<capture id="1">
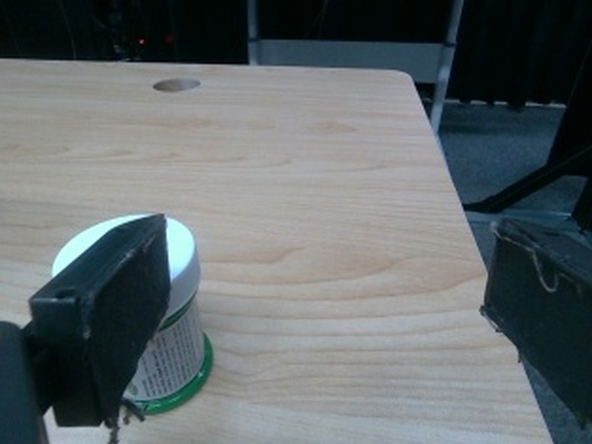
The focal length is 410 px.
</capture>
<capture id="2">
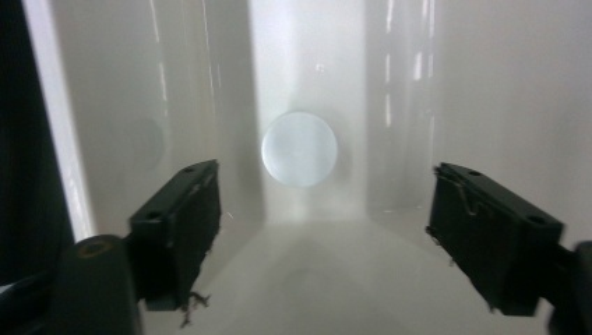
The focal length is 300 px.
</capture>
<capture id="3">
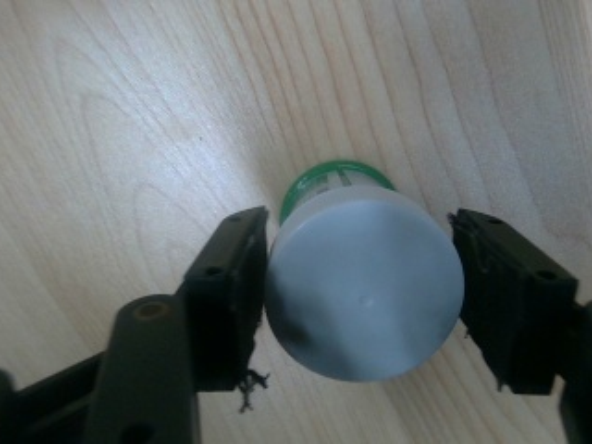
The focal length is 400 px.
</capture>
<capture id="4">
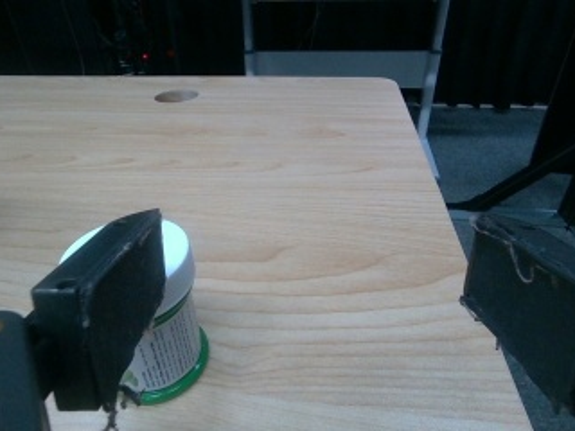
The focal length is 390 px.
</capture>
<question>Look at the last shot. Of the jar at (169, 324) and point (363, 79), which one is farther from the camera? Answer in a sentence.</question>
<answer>That's point (363, 79).</answer>
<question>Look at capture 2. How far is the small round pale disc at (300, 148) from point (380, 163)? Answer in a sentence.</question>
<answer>It's about 2 inches.</answer>
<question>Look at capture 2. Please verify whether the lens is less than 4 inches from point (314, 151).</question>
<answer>No</answer>
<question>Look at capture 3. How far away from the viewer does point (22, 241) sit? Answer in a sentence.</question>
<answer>I'd say 5 inches.</answer>
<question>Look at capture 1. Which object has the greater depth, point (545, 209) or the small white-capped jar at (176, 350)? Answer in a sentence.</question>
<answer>Point (545, 209) is further.</answer>
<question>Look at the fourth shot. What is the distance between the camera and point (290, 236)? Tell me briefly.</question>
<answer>9 inches or so.</answer>
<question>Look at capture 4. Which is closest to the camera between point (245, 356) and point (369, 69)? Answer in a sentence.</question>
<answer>I'd say point (245, 356).</answer>
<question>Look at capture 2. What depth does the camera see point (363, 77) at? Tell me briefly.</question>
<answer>Looks like 8 inches.</answer>
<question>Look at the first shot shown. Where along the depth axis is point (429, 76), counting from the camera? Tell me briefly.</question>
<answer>About 60 inches from the camera.</answer>
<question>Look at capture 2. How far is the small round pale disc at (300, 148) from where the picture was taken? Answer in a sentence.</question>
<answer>Its depth is about 9 inches.</answer>
